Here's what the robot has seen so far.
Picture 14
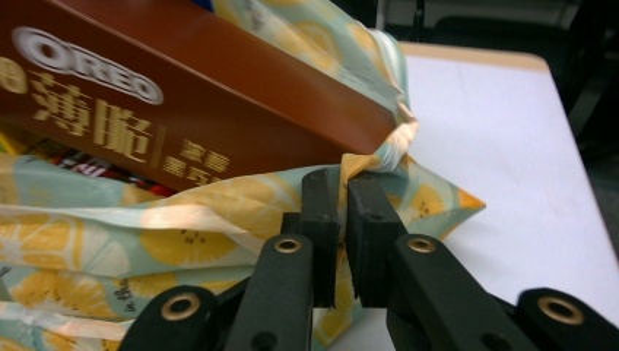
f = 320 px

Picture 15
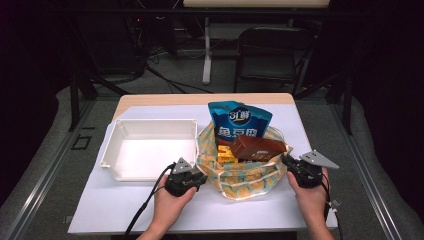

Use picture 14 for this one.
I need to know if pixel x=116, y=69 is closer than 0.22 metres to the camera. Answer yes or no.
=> yes
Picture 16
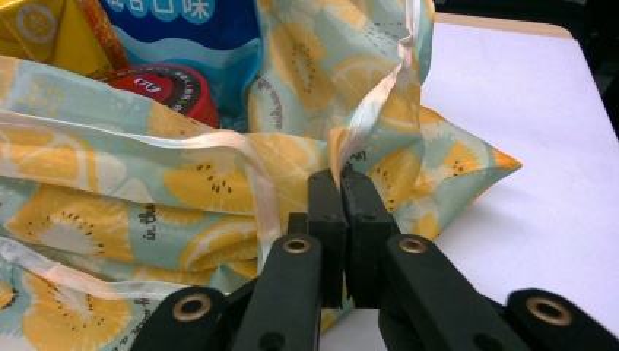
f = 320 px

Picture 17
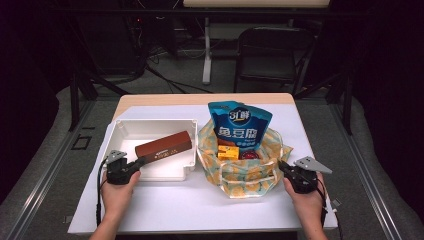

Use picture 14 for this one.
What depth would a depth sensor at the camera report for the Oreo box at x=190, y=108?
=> 0.106 metres
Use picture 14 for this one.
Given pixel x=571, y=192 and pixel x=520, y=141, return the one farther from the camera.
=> pixel x=520, y=141
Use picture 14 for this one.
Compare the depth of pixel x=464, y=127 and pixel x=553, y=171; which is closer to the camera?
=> pixel x=553, y=171
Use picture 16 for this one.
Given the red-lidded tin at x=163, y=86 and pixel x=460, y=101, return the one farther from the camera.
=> pixel x=460, y=101
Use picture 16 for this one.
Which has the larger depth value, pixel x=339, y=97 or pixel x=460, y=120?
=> pixel x=460, y=120
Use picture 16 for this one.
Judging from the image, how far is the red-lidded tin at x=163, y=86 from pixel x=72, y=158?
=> 0.055 metres
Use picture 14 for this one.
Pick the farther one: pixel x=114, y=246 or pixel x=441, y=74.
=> pixel x=441, y=74
